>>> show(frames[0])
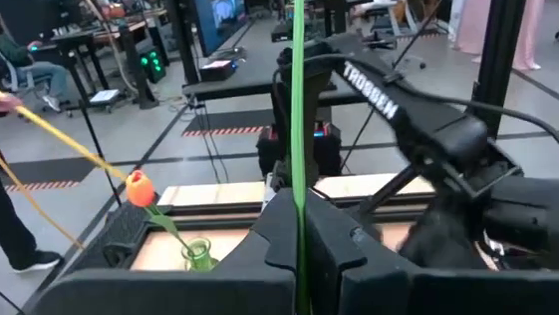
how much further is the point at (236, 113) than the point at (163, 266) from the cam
How much farther the point at (236, 113) is than the point at (163, 266) from the camera: 2.81 m.
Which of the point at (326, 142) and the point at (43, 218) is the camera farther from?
Given the point at (326, 142) and the point at (43, 218), the farther one from the lens is the point at (43, 218).
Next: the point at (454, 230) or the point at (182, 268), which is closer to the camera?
Of the point at (454, 230) and the point at (182, 268), nearest the camera position is the point at (454, 230).
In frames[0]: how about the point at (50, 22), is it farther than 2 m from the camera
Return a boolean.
true
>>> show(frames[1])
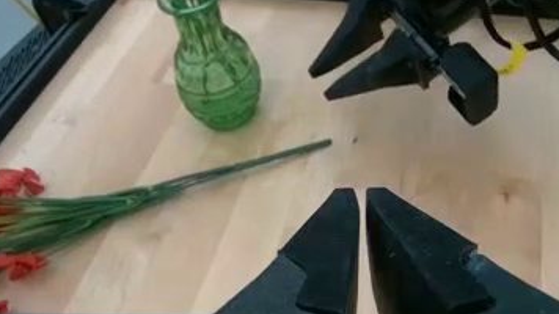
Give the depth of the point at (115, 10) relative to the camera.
The distance from the camera to the point at (115, 10) is 0.61 m.
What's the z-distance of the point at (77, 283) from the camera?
Looking through the camera, the point at (77, 283) is about 0.40 m away.
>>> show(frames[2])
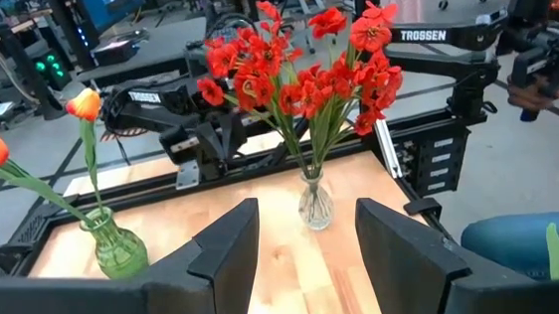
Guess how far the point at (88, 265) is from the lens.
The image puts the point at (88, 265) at a depth of 0.59 m.
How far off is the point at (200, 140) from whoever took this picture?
Relative to the camera, the point at (200, 140) sits at a depth of 0.51 m.
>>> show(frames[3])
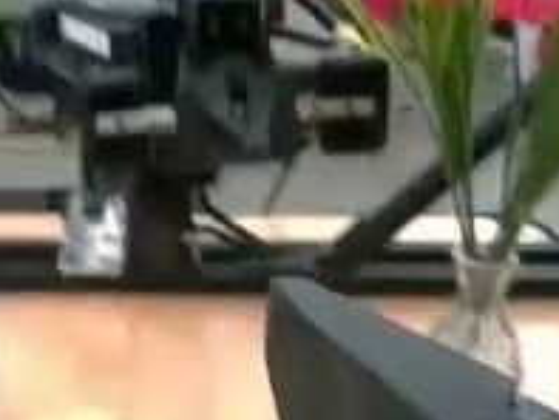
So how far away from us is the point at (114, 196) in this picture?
The point at (114, 196) sits 0.87 m from the camera.
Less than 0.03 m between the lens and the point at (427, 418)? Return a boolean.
false
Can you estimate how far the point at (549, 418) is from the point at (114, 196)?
A straight line from the point at (114, 196) to the point at (549, 418) would be 0.81 m long.
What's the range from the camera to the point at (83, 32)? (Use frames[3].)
The distance from the camera to the point at (83, 32) is 0.75 m.
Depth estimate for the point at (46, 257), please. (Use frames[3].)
The point at (46, 257) lies at roughly 0.79 m from the camera.
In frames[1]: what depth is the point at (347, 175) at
The point at (347, 175) is at a depth of 0.42 m.
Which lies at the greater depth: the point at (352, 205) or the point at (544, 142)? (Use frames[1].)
Of the point at (352, 205) and the point at (544, 142), the one farther from the camera is the point at (544, 142).
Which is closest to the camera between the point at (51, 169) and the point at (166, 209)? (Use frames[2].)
Comparing the point at (51, 169) with the point at (166, 209), the nearer to the camera is the point at (166, 209).
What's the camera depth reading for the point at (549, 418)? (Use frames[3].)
The camera is separated from the point at (549, 418) by 0.08 m.
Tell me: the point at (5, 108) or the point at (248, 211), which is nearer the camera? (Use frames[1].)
Of the point at (5, 108) and the point at (248, 211), the one in front from the camera's view is the point at (248, 211).
